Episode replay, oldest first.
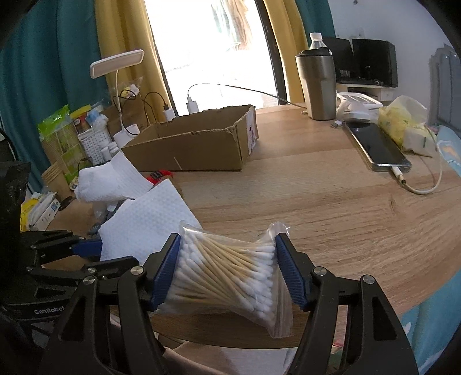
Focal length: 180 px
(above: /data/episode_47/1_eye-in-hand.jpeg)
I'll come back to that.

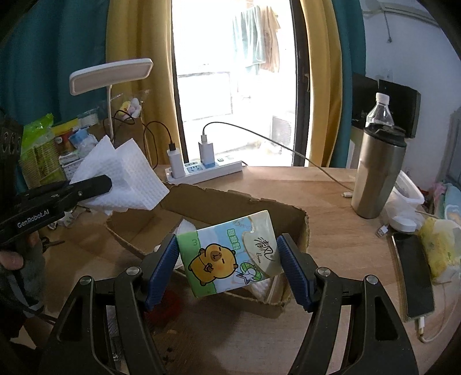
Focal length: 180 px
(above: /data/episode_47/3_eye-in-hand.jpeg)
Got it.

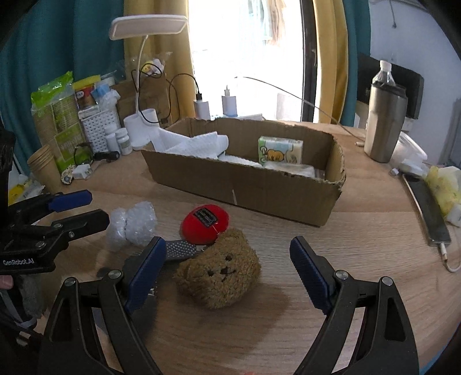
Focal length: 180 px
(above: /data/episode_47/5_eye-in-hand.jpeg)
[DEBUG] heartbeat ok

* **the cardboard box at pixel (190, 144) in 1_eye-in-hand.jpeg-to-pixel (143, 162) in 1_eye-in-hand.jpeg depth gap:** 77mm
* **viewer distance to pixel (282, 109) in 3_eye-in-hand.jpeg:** 1480mm
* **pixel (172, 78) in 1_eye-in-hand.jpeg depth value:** 1751mm
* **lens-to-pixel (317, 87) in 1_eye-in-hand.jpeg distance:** 300mm
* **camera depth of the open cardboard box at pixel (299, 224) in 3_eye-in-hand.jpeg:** 214mm
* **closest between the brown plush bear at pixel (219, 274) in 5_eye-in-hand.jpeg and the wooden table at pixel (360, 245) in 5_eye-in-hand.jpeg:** The brown plush bear
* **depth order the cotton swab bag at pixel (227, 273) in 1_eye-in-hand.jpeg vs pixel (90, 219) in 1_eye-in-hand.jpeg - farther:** Pixel (90, 219) in 1_eye-in-hand.jpeg
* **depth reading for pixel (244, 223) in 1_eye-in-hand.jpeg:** 178mm
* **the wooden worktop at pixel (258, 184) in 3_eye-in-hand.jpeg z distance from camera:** 395mm
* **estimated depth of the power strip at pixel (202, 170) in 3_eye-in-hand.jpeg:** 415mm
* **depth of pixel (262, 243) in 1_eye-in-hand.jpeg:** 114mm
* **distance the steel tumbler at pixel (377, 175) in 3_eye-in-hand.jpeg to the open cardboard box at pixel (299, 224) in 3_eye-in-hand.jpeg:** 166mm
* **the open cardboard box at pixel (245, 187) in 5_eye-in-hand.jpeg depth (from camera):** 188mm
